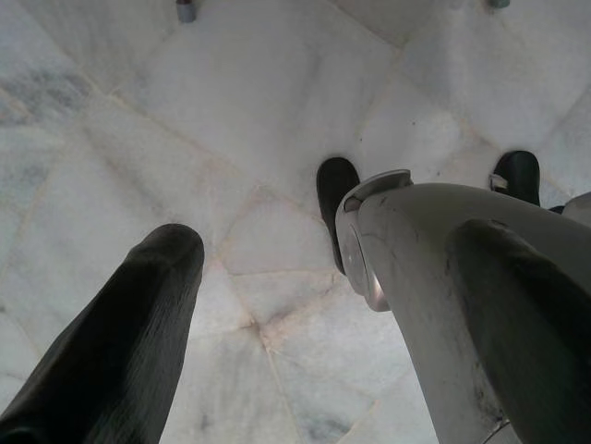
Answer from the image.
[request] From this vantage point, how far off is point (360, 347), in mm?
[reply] 619 millimeters
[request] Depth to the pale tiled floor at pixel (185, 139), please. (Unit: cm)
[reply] 55.7 centimeters
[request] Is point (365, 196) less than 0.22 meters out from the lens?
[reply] No
